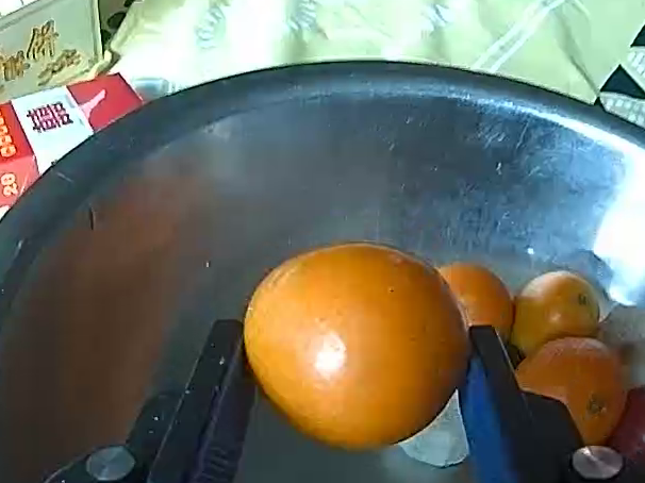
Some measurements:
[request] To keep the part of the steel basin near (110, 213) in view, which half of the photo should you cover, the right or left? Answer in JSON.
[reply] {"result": "right"}
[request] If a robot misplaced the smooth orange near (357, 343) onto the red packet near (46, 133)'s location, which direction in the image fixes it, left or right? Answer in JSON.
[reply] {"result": "right"}
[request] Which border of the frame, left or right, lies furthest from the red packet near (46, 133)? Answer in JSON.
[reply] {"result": "right"}
